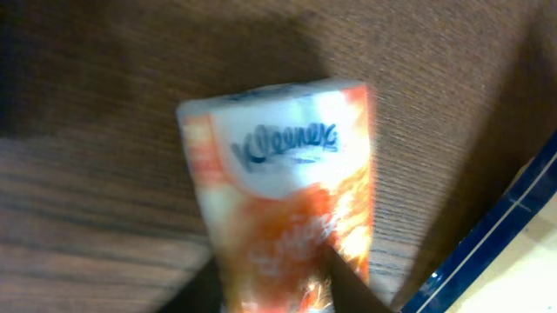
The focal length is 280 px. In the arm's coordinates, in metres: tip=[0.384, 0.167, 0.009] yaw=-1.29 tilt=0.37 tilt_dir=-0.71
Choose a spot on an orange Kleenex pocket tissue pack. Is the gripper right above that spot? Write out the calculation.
Orange Kleenex pocket tissue pack: at (284, 200)
Spot straight below the gripper: (275, 258)
Error right in the image ~ -0.003 m
Error up in the image ~ 0.027 m
Image right, in the arm's axes = (cos(yaw), sin(yaw)) = (cos(-1.29), sin(-1.29)) = (0.277, -0.961)
Image up, in the arm's axes = (-sin(yaw), cos(yaw)) = (0.961, 0.277)
Move = error right * image right + error up * image up = -0.003 * (0.277, -0.961) + 0.027 * (0.961, 0.277) = (0.025, 0.010) m
Goal = tip + move = (0.384, 0.167) + (0.025, 0.010) = (0.409, 0.177) m
Distance to move = sqrt(0.025**2 + 0.010**2) = 0.027 m
Lined up (within 0.02 m)? 0.027 >= 0.02, so no
